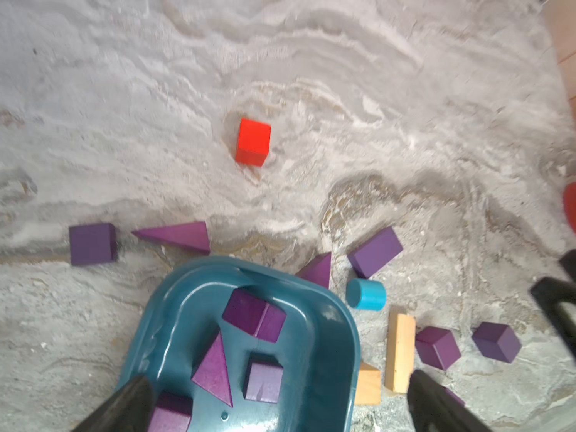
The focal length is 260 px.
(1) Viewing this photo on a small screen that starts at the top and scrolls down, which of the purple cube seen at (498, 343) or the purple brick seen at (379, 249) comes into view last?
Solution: the purple cube
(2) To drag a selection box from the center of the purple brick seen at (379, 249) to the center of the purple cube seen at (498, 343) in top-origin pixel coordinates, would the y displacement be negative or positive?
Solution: positive
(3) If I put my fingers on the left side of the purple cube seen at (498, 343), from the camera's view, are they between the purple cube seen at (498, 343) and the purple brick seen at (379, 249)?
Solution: yes
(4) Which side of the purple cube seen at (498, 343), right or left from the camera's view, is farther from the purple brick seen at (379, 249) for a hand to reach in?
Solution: right
